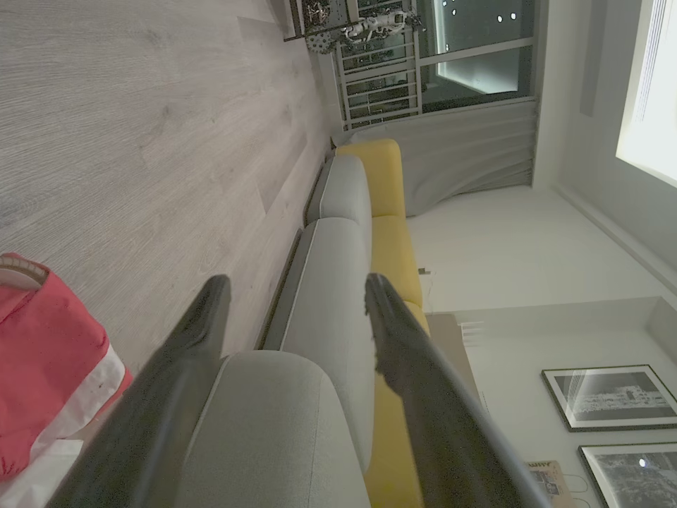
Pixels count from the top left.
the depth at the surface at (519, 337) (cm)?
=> 264.7 centimetres
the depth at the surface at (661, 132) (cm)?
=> 258.9 centimetres
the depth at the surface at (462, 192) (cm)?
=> 406.2 centimetres
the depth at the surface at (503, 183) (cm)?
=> 397.0 centimetres
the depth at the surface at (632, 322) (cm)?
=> 255.4 centimetres
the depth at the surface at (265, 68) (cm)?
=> 164.7 centimetres
